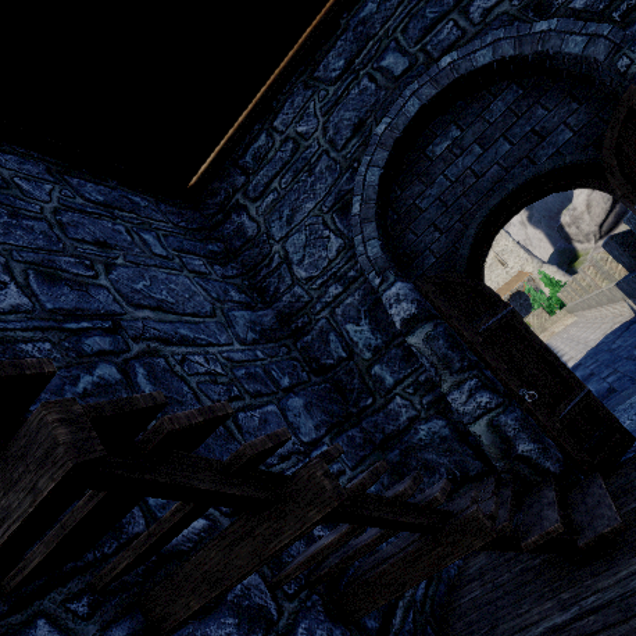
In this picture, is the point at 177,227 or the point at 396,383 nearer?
the point at 396,383

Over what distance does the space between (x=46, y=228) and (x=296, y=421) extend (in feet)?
9.44

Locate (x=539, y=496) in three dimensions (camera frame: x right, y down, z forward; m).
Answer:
(1.99, 1.61, 3.98)

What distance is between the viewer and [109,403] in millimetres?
1387

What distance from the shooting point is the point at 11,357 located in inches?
105

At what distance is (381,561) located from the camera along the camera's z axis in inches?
127

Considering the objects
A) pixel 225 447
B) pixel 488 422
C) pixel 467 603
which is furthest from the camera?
pixel 488 422

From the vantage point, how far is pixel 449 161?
5422mm

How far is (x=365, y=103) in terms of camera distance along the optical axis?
5.46m

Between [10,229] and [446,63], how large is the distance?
4.60 metres

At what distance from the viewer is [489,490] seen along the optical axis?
3.99m

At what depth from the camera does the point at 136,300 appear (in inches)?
157

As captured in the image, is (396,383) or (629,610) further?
(396,383)

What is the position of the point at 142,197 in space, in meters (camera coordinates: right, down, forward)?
(-2.21, -1.50, 5.60)

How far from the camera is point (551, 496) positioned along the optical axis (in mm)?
3780

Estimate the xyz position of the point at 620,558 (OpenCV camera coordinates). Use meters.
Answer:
(2.01, 1.61, 2.94)

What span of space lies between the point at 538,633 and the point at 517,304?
7206 centimetres

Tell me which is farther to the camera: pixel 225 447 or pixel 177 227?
pixel 177 227

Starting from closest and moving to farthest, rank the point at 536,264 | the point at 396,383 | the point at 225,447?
1. the point at 225,447
2. the point at 396,383
3. the point at 536,264

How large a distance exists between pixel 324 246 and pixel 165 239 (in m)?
1.92

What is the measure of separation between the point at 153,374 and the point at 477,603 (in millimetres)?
3320

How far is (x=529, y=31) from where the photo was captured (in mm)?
4623

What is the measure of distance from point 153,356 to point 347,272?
8.90ft
